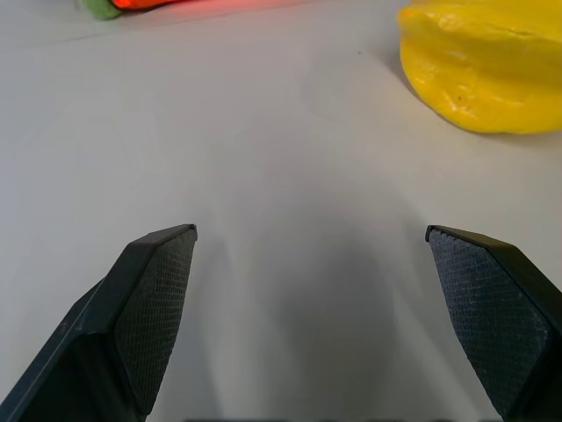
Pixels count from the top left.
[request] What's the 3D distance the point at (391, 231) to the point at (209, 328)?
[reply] 6.8 centimeters
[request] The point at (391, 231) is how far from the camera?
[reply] 12.1 centimeters
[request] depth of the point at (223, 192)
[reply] 13.8 centimeters
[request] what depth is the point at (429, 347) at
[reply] 9.7 centimeters
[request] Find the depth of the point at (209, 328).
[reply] 10.5 centimeters
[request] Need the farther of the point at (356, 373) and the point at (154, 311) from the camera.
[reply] the point at (356, 373)
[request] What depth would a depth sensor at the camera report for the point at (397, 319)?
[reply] 10.3 centimeters
